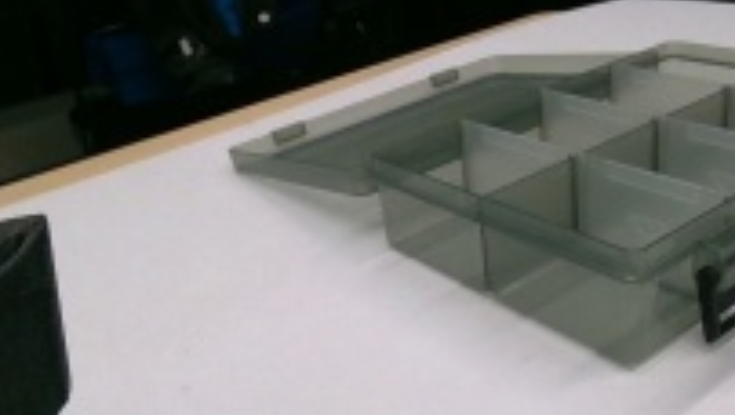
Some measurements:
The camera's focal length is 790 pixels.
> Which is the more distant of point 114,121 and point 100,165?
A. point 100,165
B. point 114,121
B
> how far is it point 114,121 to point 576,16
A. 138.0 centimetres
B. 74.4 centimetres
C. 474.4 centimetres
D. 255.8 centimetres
B
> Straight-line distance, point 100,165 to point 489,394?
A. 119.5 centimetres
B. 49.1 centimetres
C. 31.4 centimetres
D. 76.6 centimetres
C
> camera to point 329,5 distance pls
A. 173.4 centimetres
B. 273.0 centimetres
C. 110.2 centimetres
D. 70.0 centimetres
C
